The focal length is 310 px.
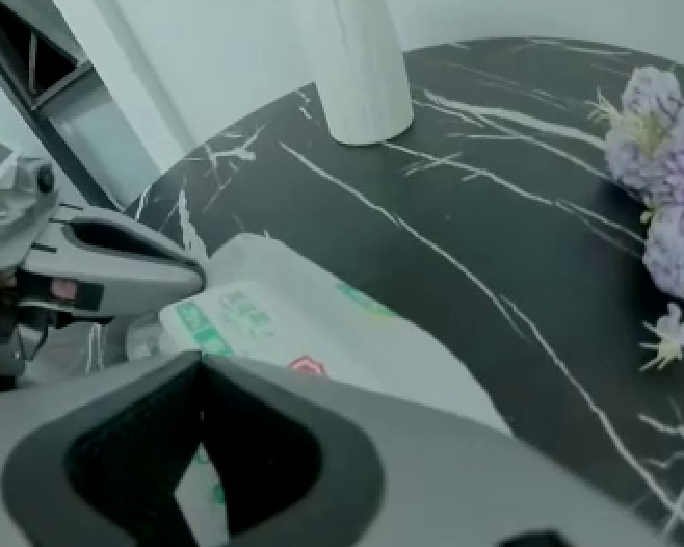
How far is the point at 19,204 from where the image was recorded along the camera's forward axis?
0.333 feet

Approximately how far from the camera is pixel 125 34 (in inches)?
15.97

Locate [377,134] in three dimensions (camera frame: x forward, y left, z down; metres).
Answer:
(0.304, -0.041, -0.134)

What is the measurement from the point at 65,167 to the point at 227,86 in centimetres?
128.0

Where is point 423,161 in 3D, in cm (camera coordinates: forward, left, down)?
(28.0, -7.5, -9.5)

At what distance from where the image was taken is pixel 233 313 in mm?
146

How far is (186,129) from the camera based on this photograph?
617mm

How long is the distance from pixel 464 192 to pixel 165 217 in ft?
0.998

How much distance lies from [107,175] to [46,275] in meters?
1.615

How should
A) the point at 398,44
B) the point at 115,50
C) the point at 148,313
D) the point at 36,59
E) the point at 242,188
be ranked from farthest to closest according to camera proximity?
the point at 36,59, the point at 115,50, the point at 242,188, the point at 398,44, the point at 148,313

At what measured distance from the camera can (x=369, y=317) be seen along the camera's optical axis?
0.498 ft

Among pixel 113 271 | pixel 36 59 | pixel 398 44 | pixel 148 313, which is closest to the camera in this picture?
pixel 113 271

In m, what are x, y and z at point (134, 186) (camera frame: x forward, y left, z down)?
(1.284, 1.017, -0.418)

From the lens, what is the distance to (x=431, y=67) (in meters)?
0.398

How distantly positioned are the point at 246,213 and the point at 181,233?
74 millimetres

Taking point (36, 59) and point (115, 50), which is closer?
point (115, 50)

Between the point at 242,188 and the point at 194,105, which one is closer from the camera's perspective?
the point at 242,188

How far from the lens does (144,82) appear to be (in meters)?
0.481

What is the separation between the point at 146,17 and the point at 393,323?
2.233ft

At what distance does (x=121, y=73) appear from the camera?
45.5 cm

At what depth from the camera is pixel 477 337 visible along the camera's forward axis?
7.16 inches

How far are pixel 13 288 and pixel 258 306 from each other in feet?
0.433

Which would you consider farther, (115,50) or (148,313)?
(115,50)
